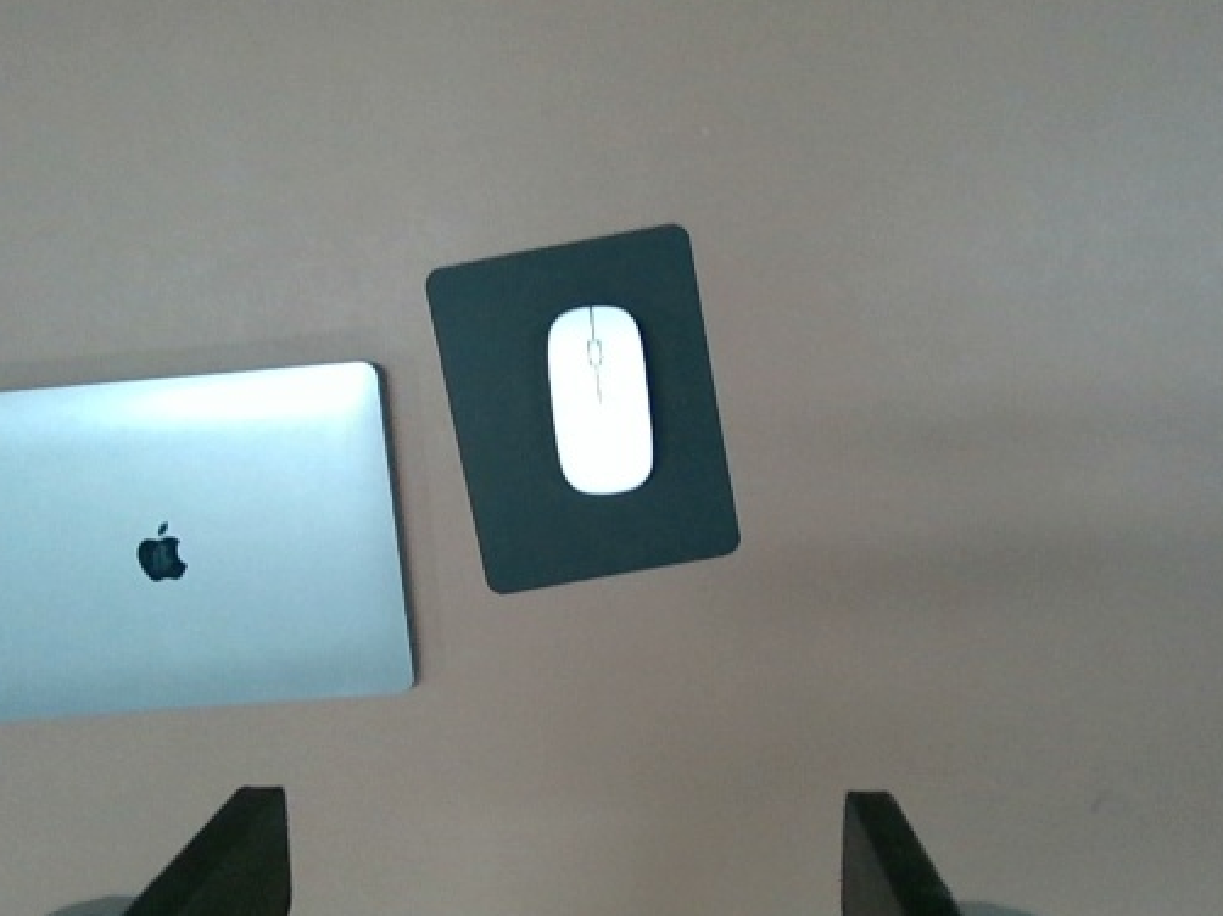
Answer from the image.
need width of the mouse
I need it in mm. Reply in plain English.
Side to side, the width of the mouse is about 60 millimeters.
distance from camera to the mouse, in mm? Reply in plain English.
In this image, the depth of the mouse is roughly 568 millimeters.
How long is the mouse at its longest point, in mm? Reply in plain English.
The object referred to as the mouse is roughly 113 millimeters long.
